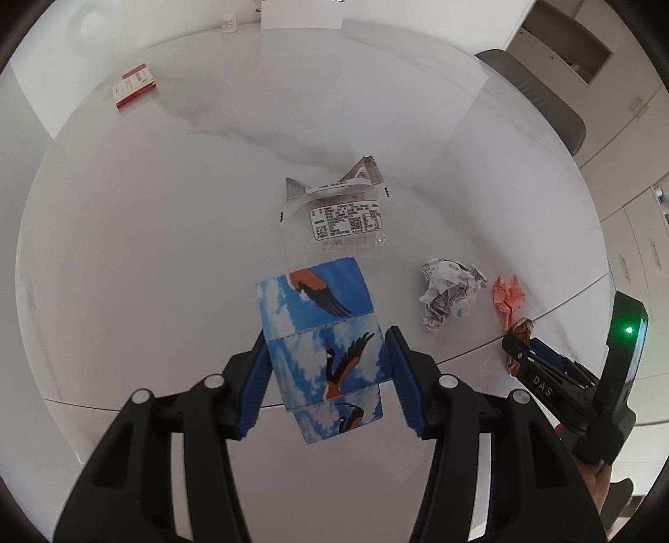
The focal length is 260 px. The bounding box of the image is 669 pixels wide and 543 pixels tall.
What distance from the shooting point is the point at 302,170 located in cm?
25.0

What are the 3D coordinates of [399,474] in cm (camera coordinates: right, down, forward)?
(6.2, 18.1, 17.2)

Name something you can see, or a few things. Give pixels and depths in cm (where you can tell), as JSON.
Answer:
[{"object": "white marble table", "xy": [167, 208], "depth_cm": 21.7}, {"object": "grey chair", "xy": [540, 96]}, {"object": "label", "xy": [338, 217], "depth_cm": 19.5}, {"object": "white card", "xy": [300, 15]}]

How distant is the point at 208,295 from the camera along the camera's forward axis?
7.88 inches

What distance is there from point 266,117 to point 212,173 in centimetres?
10.5

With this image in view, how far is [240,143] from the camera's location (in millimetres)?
252

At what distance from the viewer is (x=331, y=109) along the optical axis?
0.288 m

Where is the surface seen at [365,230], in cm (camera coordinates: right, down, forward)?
(2.8, -3.3, 19.8)

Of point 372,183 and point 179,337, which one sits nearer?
point 179,337

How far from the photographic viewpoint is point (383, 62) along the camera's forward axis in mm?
359

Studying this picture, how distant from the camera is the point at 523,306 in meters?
0.240

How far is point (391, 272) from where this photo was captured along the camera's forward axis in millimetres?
228

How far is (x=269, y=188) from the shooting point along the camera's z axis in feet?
0.781

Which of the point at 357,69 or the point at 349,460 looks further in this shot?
the point at 357,69

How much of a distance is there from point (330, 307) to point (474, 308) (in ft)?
0.629

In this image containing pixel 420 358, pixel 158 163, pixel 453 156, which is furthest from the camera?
pixel 453 156

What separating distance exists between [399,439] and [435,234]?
0.657ft

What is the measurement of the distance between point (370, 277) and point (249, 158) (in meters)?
0.177
